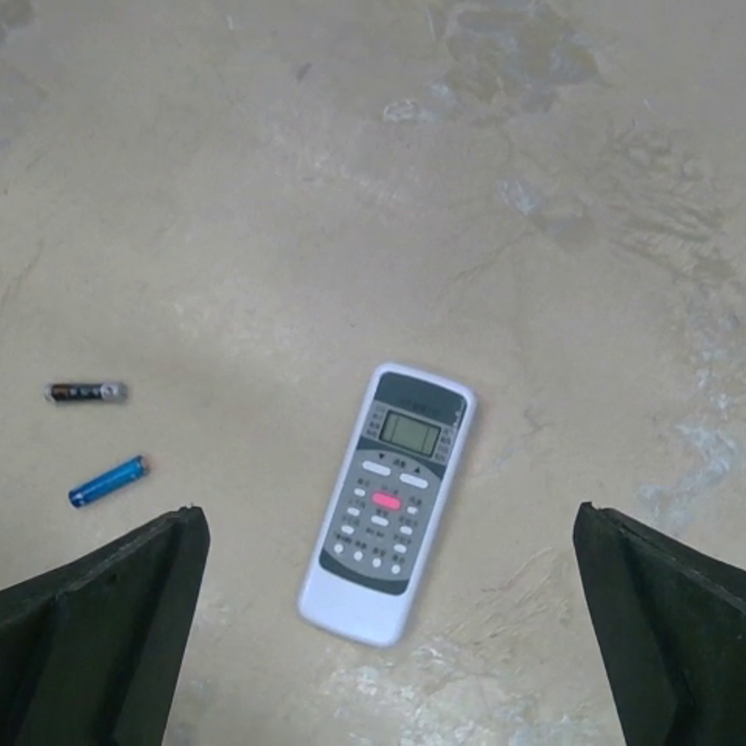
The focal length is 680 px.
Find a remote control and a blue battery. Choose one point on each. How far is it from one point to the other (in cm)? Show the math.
Remote control: at (417, 411), depth ≈ 33.1 cm
Blue battery: at (132, 470), depth ≈ 34.9 cm
Difference in the image plane ≈ 15.0 cm
Depth difference = 34.9 − 33.1 = 1.8 cm
Total distance = √(difference in the image plane² + depth difference²) = √(15.0² + 1.8²) = 15.1 cm
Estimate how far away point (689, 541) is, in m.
0.329
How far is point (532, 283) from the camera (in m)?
0.349
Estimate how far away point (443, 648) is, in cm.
33.4
